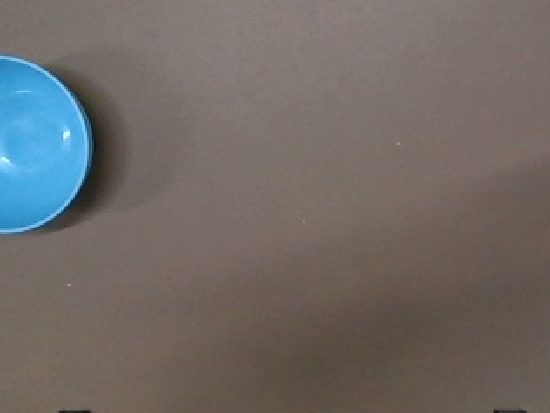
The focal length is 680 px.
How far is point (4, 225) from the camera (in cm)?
52.7
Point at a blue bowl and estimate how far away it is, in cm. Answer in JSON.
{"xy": [2, 136], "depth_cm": 54.6}
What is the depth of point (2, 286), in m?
0.571
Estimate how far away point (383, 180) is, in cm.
56.0
